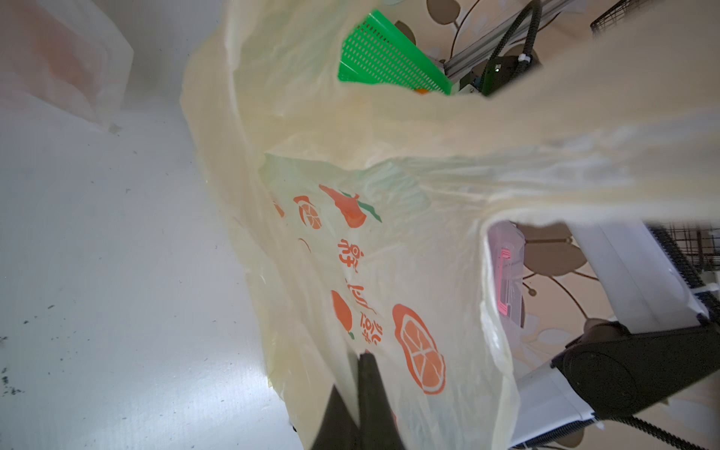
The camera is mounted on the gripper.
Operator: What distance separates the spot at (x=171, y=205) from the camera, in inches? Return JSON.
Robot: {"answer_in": 12.1}
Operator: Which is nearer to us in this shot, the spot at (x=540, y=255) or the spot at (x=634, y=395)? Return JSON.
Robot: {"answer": "spot at (x=634, y=395)"}
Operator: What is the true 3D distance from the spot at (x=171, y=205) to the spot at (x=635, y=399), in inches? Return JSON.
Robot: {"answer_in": 20.9}
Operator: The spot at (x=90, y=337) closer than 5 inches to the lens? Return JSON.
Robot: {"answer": false}
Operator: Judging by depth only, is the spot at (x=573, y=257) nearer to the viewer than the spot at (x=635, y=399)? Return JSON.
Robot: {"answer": false}
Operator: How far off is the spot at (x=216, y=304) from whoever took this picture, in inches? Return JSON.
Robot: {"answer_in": 12.9}
